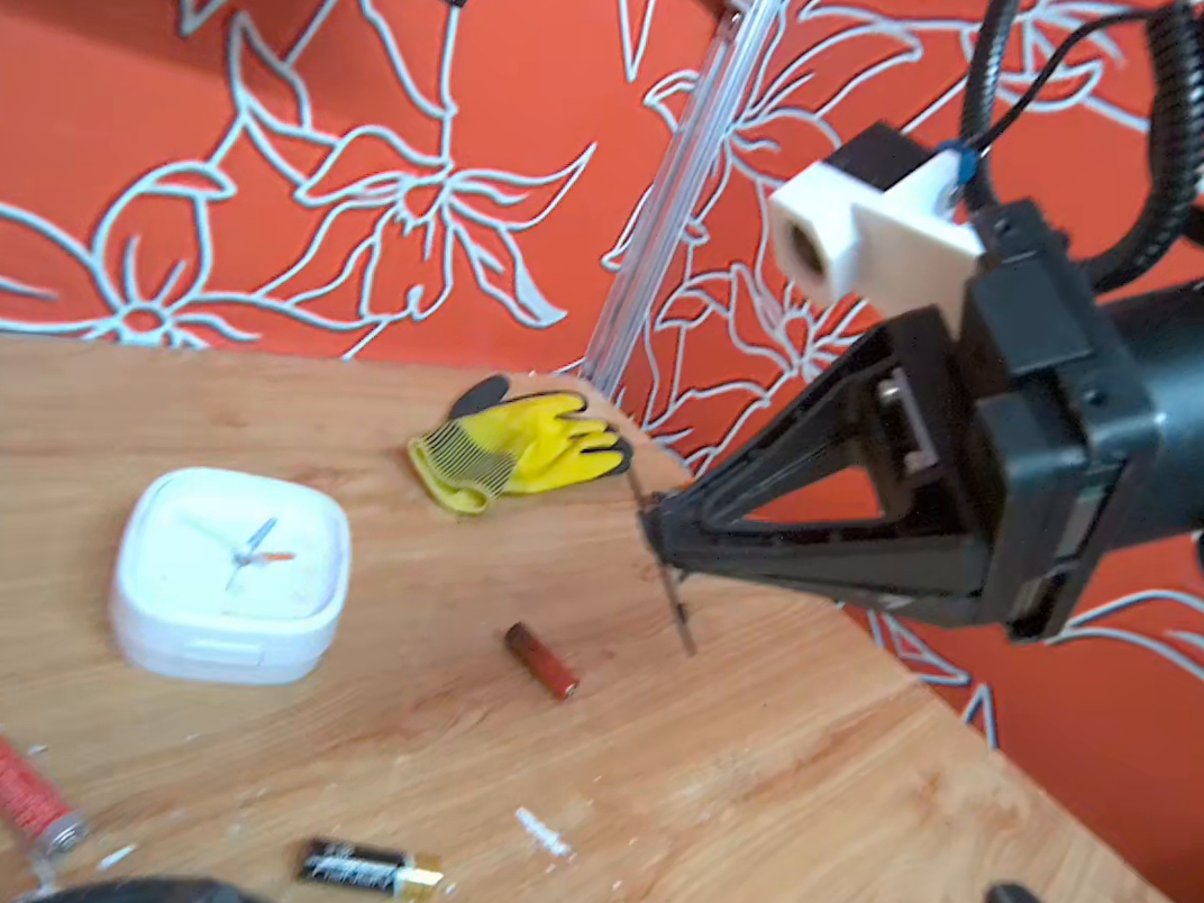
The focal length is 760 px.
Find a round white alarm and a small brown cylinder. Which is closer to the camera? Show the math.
Round white alarm: at (237, 548), depth ≈ 34.8 cm
Small brown cylinder: at (521, 641), depth ≈ 42.0 cm
Compare the depths: 34.8 < 42.0
Closer: round white alarm
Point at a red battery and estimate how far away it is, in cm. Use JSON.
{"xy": [27, 801], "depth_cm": 24.6}
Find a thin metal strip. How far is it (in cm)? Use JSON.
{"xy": [649, 244], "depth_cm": 82.9}
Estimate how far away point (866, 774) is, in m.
0.471
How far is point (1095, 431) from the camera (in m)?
0.152
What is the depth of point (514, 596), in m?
0.466
